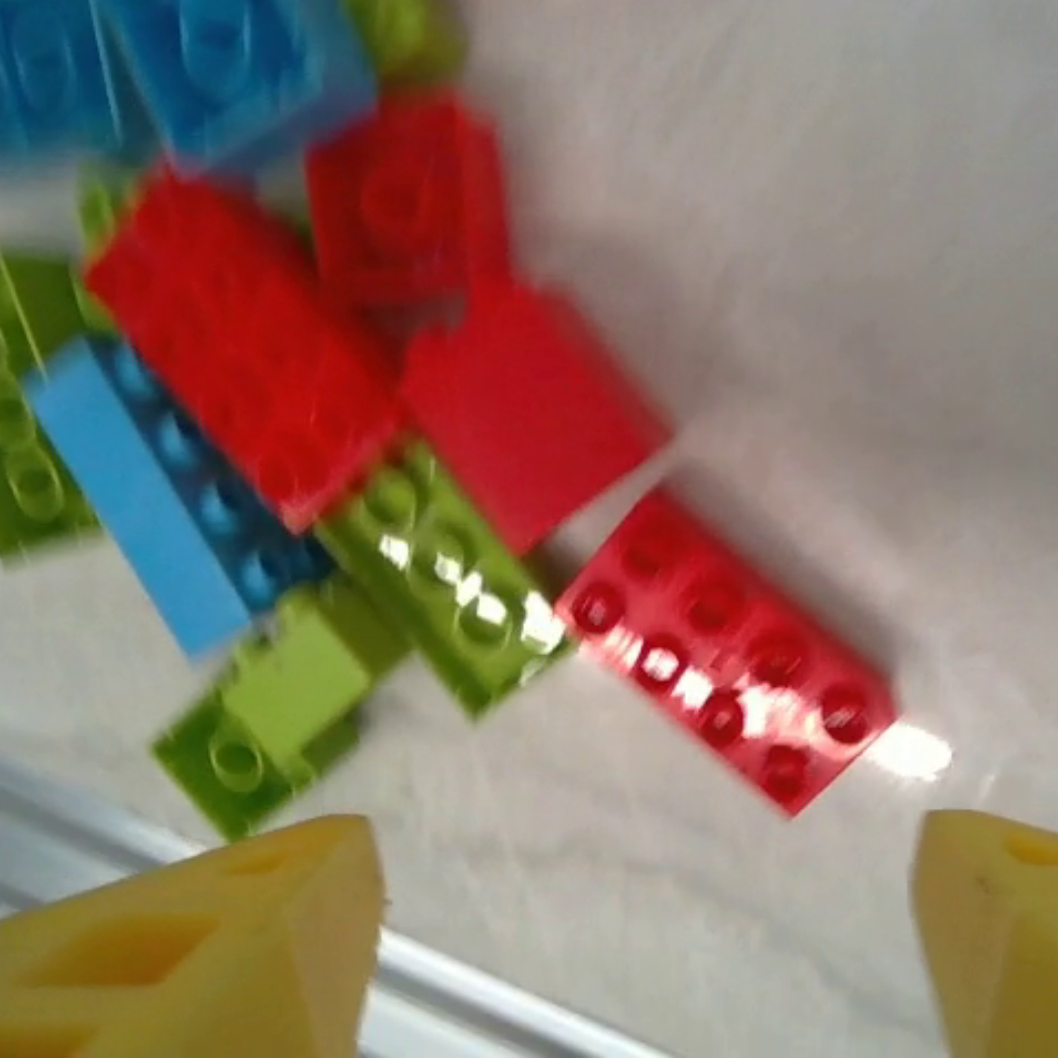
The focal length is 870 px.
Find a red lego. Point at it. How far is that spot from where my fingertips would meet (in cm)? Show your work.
Where the fingertips would meet: pixel (644, 857), depth ≈ 9.3 cm
Red lego: pixel (668, 604), depth ≈ 16.6 cm
Forward = object depth − fingertip depth = 16.6 − 9.3 = 7.3 cm
Right of the fingertips ≈ 0.6 cm
Down from the fingertips ≈ -2.1 cm
Straight-line distance = √(forward² + right² + down²) = √(7.3² + 0.6² + (-2.1)²) = 7.6 cm
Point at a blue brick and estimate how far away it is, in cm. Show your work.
Position in the image: (209, 553)
Edge pixels: (79, 340), (261, 613)
Apparent span = √((261 − 79)² + (613 − 340)²) = 328 px
Real span ≈ 6.3 cm
Distance from the camera = focal length × real span / apparent span = 870 × 6.3 / 328 = 16.7 cm
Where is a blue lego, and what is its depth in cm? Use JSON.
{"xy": [27, 72], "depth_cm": 16.8}
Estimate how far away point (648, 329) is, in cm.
17.5
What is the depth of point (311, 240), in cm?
16.9
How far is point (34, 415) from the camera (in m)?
0.187
